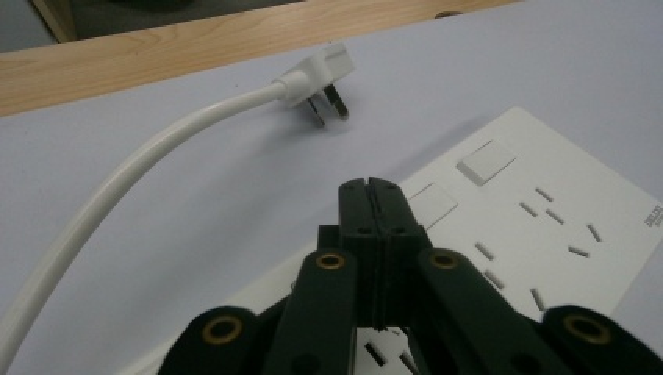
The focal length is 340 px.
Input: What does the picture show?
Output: A black gripper is held over a white power strip on a pale surface, with a white plug and cable lying nearby.
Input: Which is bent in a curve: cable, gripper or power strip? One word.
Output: Cable
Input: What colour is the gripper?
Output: Black
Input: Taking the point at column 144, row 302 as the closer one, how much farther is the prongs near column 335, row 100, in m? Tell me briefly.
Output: My estimate is 0.050 m.
